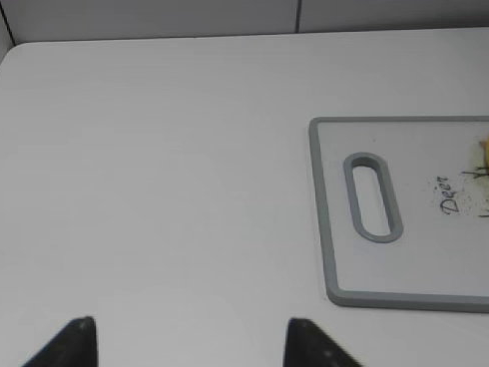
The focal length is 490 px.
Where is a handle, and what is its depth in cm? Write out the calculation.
Pixel: (369, 160)
Opposite edges: (350, 203), (393, 192)
Size in the image = sqrt((393 - 350)**2 + (203 - 192)**2) = 44 px
Real size ~ 4.0 cm
Depth = focal length * real size / size in the image = 490 * 4.0 / 44 = 44.5 cm
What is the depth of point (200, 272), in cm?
41.3
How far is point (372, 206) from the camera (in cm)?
44.1
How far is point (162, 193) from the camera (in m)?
0.478
